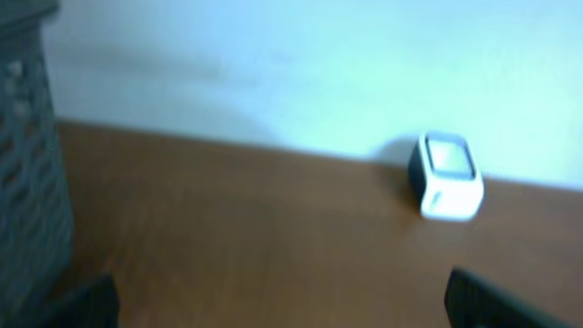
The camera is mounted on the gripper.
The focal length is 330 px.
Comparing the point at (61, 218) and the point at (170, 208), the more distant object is the point at (170, 208).
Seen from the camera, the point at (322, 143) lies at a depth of 63.0 centimeters.
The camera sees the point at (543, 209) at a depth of 56.8 centimeters.
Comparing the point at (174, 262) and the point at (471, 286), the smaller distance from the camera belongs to the point at (471, 286).
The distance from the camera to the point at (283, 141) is 63.3 centimeters.
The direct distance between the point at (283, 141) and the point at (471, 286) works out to 55.7 centimeters.
